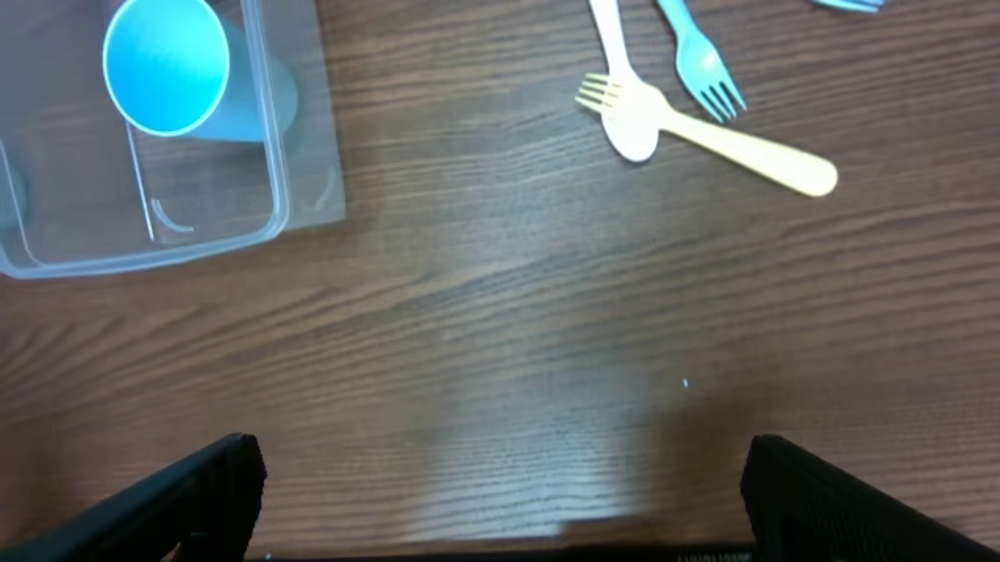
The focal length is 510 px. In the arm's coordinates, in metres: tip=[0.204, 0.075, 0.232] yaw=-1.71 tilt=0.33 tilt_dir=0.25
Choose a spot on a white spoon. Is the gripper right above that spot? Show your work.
White spoon: pixel (633, 135)
Where the gripper would land: (545, 288)
Error right in the picture: about 0.052 m
Error up in the picture: about 0.096 m
Picture right, in the arm's axes = (cos(yaw), sin(yaw)) = (cos(-1.71), sin(-1.71)) = (-0.139, -0.990)
Picture up, in the arm's axes = (-sin(yaw), cos(yaw)) = (0.990, -0.139)
Move = error right * picture right + error up * picture up = 0.052 * (-0.139, -0.990) + 0.096 * (0.990, -0.139) = (0.088, -0.065) m
Goal = tip + move = (0.204, 0.075) + (0.088, -0.065) = (0.292, 0.010) m
Distance to move = sqrt(0.088^2 + (-0.065)^2) = 0.109 m
Lined up (within 0.02 m)? 0.109 >= 0.02, so no
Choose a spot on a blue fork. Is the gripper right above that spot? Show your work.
Blue fork: pixel (707, 78)
Where the gripper would land: (545, 288)
Error right in the picture: about 0.093 m
Error up in the picture: about 0.129 m
Picture right, in the arm's axes = (cos(yaw), sin(yaw)) = (cos(-1.71), sin(-1.71)) = (-0.139, -0.990)
Picture up, in the arm's axes = (-sin(yaw), cos(yaw)) = (0.990, -0.139)
Move = error right * picture right + error up * picture up = 0.093 * (-0.139, -0.990) + 0.129 * (0.990, -0.139) = (0.115, -0.110) m
Goal = tip + move = (0.204, 0.075) + (0.115, -0.110) = (0.319, -0.035) m
Distance to move = sqrt(0.115^2 + (-0.110)^2) = 0.159 m
Lined up (within 0.02 m)? 0.159 >= 0.02, so no
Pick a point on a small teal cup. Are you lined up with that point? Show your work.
Small teal cup: pixel (178, 72)
Where the gripper would land: (545, 288)
Error right in the picture: about -0.214 m
Error up in the picture: about 0.131 m
Picture right, in the arm's axes = (cos(yaw), sin(yaw)) = (cos(-1.71), sin(-1.71)) = (-0.139, -0.990)
Picture up, in the arm's axes = (-sin(yaw), cos(yaw)) = (0.990, -0.139)
Move = error right * picture right + error up * picture up = -0.214 * (-0.139, -0.990) + 0.131 * (0.990, -0.139) = (0.159, 0.194) m
Goal = tip + move = (0.204, 0.075) + (0.159, 0.194) = (0.363, 0.269) m
Distance to move = sqrt(0.159^2 + 0.194^2) = 0.251 m
Lined up (within 0.02 m)? 0.251 >= 0.02, so no
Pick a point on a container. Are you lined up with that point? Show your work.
Container: pixel (127, 200)
Where the gripper would land: (545, 288)
Error right in the picture: about -0.315 m
Error up in the picture: about 0.059 m
Picture right, in the arm's axes = (cos(yaw), sin(yaw)) = (cos(-1.71), sin(-1.71)) = (-0.139, -0.990)
Picture up, in the arm's axes = (-sin(yaw), cos(yaw)) = (0.990, -0.139)
Move = error right * picture right + error up * picture up = -0.315 * (-0.139, -0.990) + 0.059 * (0.990, -0.139) = (0.102, 0.304) m
Goal = tip + move = (0.204, 0.075) + (0.102, 0.304) = (0.306, 0.379) m
Distance to move = sqrt(0.102^2 + 0.304^2) = 0.321 m
Lined up (within 0.02 m)? 0.321 >= 0.02, so no
